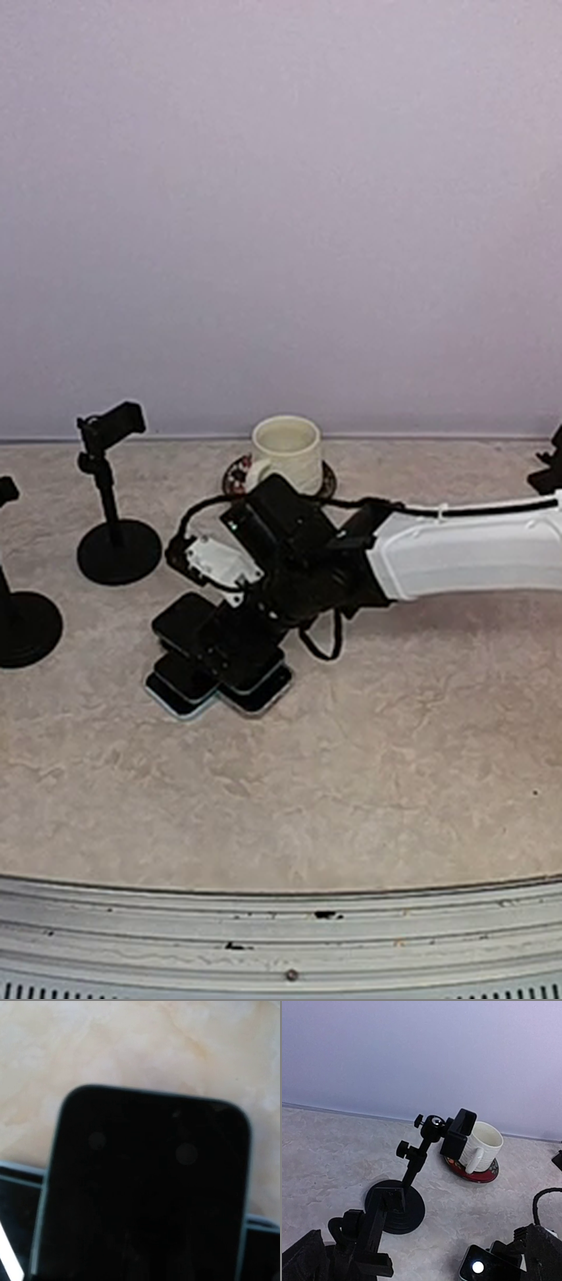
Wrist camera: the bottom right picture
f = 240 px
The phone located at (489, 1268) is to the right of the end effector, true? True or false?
True.
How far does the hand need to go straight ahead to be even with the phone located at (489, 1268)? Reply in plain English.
In the pointing direction, the distance still to close between the jaws and the phone located at (489, 1268) is 5 inches.
